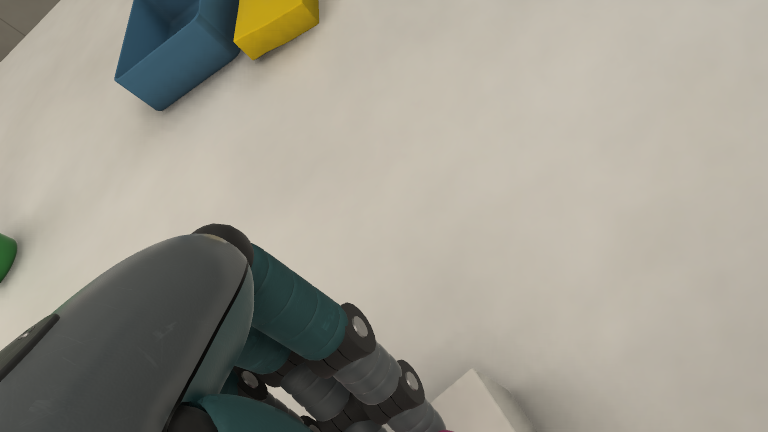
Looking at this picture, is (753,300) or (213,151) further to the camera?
(213,151)

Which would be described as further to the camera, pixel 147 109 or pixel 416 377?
pixel 147 109

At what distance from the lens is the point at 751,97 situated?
0.275 metres

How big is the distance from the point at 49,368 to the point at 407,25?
40.8 centimetres

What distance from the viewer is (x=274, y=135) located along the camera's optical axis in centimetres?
49.0

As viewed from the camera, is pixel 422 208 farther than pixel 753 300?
Yes

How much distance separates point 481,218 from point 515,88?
0.086 meters

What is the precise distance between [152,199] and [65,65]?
49.3 centimetres

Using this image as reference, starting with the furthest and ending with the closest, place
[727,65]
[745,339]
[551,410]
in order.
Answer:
[727,65], [551,410], [745,339]

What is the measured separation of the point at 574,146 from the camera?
318 mm

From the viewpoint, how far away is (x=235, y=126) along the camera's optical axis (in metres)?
0.533

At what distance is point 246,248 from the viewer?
0.143m

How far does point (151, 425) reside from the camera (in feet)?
0.284

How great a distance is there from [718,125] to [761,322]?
0.094 metres

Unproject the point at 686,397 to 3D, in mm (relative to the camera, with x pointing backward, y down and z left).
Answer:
(-234, 69, -115)

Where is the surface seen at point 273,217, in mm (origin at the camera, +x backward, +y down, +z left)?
(-439, 1, 79)

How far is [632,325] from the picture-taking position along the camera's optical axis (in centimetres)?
25.8

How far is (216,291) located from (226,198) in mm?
383

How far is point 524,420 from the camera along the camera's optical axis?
25.6 centimetres

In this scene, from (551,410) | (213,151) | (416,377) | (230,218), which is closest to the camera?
(416,377)

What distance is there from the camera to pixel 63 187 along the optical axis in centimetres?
69.4

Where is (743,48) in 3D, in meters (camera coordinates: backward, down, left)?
(-0.289, -0.079, -0.169)
